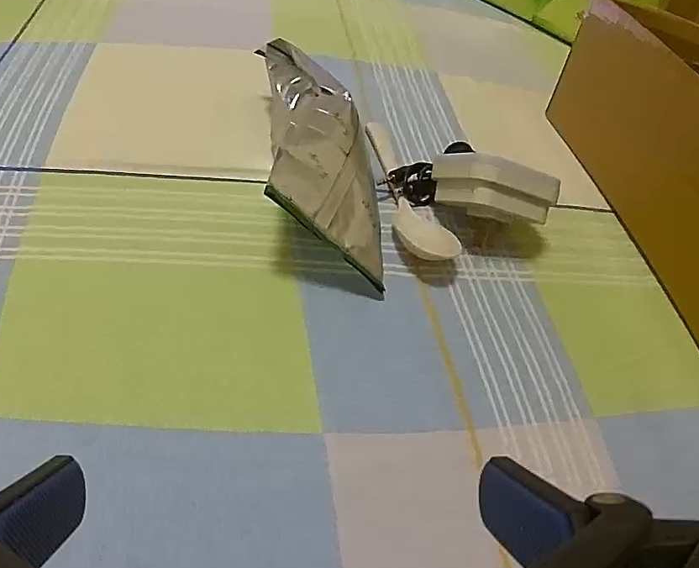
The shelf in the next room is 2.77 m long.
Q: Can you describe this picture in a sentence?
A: Two gripper fingers reach over a checked cloth where a few small items lie close together, with part of a box at the side.
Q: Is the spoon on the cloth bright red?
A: No, the spoon is white.
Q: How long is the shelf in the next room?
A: 2.77 m
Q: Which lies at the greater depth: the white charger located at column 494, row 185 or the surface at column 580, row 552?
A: The white charger located at column 494, row 185
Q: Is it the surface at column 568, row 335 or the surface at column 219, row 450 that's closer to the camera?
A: The surface at column 219, row 450
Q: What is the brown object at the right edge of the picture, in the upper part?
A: A cardboard box
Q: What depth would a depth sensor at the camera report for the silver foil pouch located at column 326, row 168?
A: 12.2 in
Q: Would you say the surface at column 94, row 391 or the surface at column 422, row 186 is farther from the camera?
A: The surface at column 422, row 186
